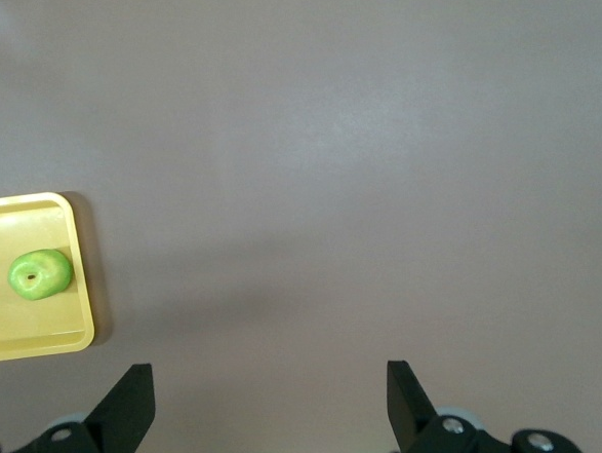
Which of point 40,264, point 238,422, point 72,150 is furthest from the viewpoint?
point 238,422

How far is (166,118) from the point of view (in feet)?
2.084

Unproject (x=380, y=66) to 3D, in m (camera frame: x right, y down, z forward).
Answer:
(0.127, -0.254, 0.628)

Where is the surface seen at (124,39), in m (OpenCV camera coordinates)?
(-0.280, -0.296, 0.620)

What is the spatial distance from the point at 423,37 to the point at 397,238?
0.322 m

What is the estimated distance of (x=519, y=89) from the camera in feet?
2.078

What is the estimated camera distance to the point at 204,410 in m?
0.697

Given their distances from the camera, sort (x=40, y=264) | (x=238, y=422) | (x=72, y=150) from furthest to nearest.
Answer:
1. (x=238, y=422)
2. (x=72, y=150)
3. (x=40, y=264)

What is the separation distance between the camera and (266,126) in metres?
0.638

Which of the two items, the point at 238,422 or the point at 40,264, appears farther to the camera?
the point at 238,422

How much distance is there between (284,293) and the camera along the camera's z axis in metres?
0.672

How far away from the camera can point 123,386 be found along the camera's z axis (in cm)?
12.9

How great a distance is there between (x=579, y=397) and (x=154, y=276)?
0.770 metres

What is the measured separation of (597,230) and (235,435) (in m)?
0.714

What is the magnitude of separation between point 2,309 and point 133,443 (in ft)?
2.342

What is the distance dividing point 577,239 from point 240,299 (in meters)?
0.576

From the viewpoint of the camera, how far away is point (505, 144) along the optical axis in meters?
0.644

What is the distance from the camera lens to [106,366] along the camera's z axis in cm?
68.6

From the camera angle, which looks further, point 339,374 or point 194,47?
point 339,374

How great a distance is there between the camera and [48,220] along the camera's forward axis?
651 mm

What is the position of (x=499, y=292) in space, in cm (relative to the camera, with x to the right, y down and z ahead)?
(33.8, 11.2, 67.4)

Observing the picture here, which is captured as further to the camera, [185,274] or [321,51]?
[185,274]

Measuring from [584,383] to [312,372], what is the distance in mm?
477
